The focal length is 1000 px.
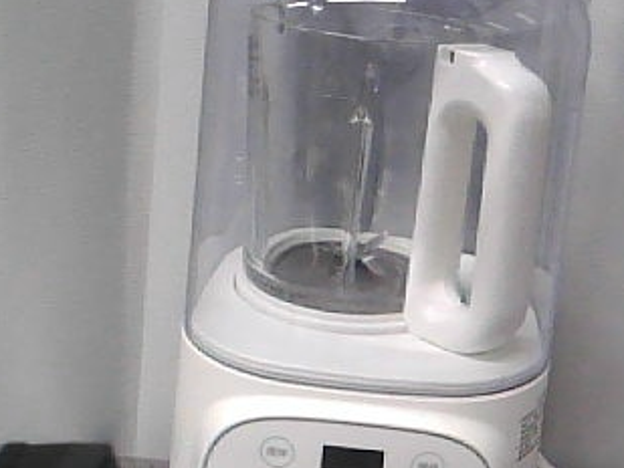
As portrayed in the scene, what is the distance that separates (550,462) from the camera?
68.4cm

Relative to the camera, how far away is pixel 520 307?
49.0 centimetres

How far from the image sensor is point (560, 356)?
663mm

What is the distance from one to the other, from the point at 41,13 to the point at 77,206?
0.406 feet

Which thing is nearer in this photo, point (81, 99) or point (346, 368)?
point (346, 368)

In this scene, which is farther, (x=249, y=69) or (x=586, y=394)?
(x=586, y=394)

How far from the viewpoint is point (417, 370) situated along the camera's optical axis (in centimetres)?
48.8

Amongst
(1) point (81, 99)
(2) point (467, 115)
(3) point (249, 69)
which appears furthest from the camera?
(1) point (81, 99)

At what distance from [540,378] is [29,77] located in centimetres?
36.2

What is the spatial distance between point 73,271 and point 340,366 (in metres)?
0.264

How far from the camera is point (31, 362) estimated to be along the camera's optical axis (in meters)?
0.702

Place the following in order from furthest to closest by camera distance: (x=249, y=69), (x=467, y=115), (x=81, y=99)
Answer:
(x=81, y=99) → (x=249, y=69) → (x=467, y=115)

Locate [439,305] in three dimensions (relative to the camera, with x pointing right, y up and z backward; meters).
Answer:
(0.066, -0.037, -0.515)

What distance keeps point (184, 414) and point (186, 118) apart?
0.202 meters

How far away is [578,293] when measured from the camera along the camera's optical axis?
650 mm

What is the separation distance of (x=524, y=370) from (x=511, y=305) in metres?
0.035

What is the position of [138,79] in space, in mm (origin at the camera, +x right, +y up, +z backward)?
(-110, 99, -662)

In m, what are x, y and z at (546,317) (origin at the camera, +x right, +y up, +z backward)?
(0.125, -0.045, -0.523)

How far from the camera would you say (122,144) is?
0.671 metres

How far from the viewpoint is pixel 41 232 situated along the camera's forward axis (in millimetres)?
673

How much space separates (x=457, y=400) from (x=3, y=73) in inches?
13.79

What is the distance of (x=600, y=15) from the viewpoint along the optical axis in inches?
23.62
